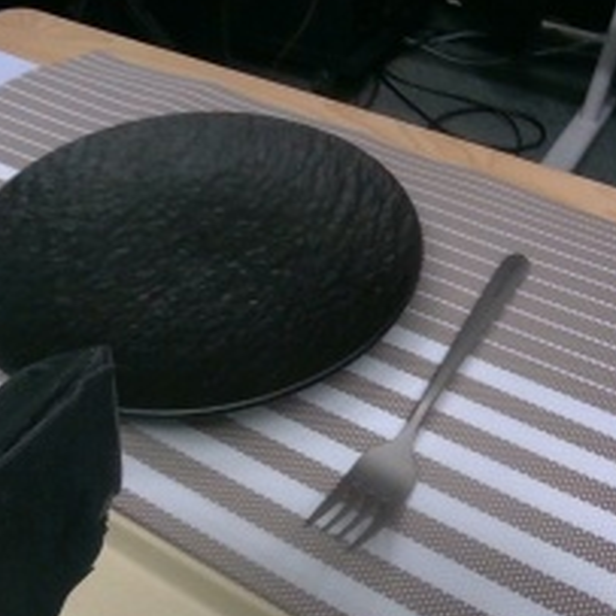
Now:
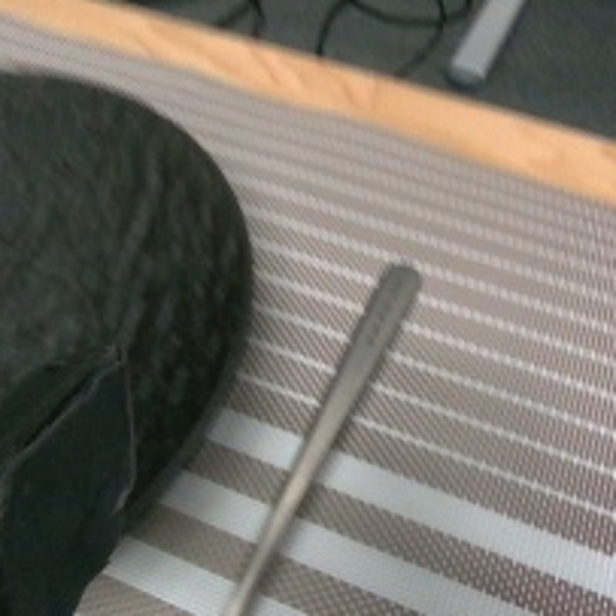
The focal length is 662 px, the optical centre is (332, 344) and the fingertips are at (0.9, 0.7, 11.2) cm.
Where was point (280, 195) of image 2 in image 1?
[427, 207]
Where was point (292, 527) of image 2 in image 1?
[442, 395]
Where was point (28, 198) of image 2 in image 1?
[265, 185]
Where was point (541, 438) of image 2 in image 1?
[614, 364]
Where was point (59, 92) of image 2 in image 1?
[284, 127]
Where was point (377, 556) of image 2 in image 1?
[501, 418]
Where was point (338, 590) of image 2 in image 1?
[473, 432]
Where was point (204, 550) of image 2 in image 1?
[385, 401]
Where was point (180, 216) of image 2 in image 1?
[371, 205]
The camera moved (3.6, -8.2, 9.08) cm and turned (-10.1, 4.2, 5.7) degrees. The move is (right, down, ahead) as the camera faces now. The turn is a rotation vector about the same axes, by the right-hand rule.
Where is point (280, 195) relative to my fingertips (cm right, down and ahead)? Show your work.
In image 1: (427, 207)
Lens distortion: small
Without the rotation = (427, 207) rotated by (10.1, -4.2, -5.7) degrees = (361, 74)
Parallax in y = 74 - 195 = -121 px
Pixels from centre = 74 - 344 = -270 px
Depth = (focal length × move down - pixels from centre × move ahead) / parallax = (662 × (-8.2) - (-270) × 9.08) / (-121) = (-5428.4 - (-2451.6)) / (-121) = -2976.8 / (-121) = 24.6 cm
Right of the camera = (x - centre x) × depth / focal length = (280 - 332) × 24.6 / 662 = -1.9 cm
Down from the camera = (y - centre y) × depth / focal length = (195 - 344) × 24.6 / 662 = -5.5 cm
Offset = (right, down, depth) - fingertips = (-1.9, -5.5, 24.6) - (0.9, 0.7, 11.2) = (-2.8, -6.2, 13.4) cm
Is that point where the fingertips would close? no
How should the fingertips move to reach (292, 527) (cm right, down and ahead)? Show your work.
In image 1: (442, 395)
Lens distortion: small
Without the rotation = (442, 395) rotated by (10.1, -4.2, -5.7) degrees = (392, 269)
Parallax in y = 269 - 527 = -258 px
Pixels from centre = 269 - 344 = -75 px
Depth = (focal length × move down - pixels from centre × move ahead) / parallax = (662 × (-8.2) - (-75) × 9.08) / (-258) = (-5428.4 - (-681)) / (-258) = -4747.4 / (-258) = 18.4 cm
Right of the camera = (x - centre x) × depth / focal length = (292 - 332) × 18.4 / 662 = -1.1 cm
Down from the camera = (y - centre y) × depth / focal length = (527 - 344) × 18.4 / 662 = 5.1 cm
Offset = (right, down, depth) - fingertips = (-1.1, 5.1, 18.4) - (0.9, 0.7, 11.2) = (-2.0, 4.4, 7.2) cm
Is that point where the fingertips would close? no
